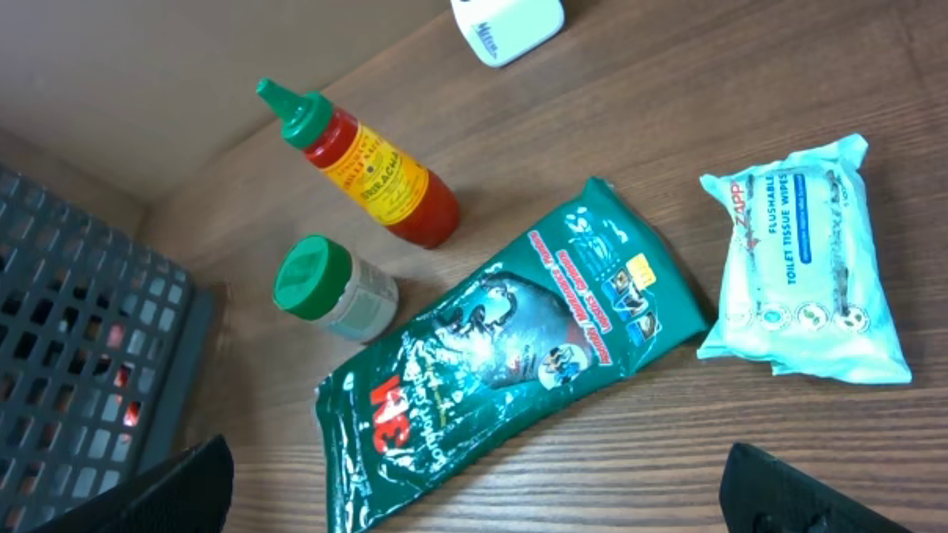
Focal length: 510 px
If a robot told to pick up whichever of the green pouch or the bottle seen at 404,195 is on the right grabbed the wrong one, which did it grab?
the bottle
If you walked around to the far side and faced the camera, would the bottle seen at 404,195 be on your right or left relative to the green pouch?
right
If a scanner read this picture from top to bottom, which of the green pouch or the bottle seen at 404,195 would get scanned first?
the bottle
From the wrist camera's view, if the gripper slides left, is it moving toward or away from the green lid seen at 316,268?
toward
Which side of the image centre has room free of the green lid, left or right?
right
